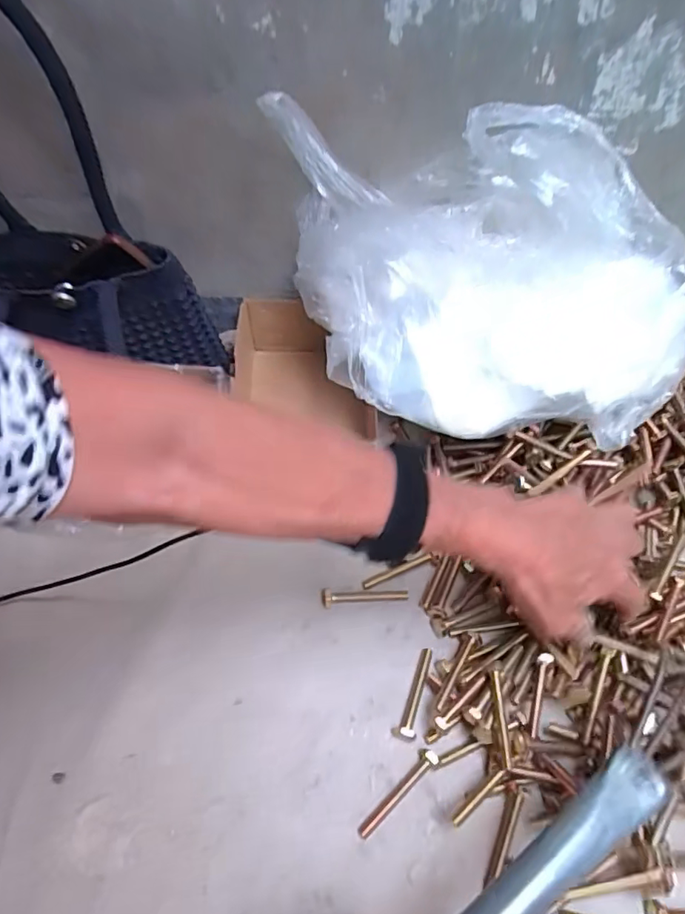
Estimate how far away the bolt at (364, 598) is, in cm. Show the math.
Edge pixels: (321, 598), (408, 598)
Physical span ≈ 6.8 cm
Span in the image = 408 - 321 = 87 px
Focal length ≈ 550 px
Depth = focal length × physical span / span in the image = 550 × 6.8 / 87 = 43.0 cm
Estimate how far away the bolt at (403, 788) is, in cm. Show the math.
Edge pixels: (433, 751), (362, 839)
Physical span ≈ 7.3 cm
Span in the image = √((433 - 362)² + (839 - 751)²) = 113 px
Depth = focal length × physical span / span in the image = 550 × 7.3 / 113 = 35.5 cm
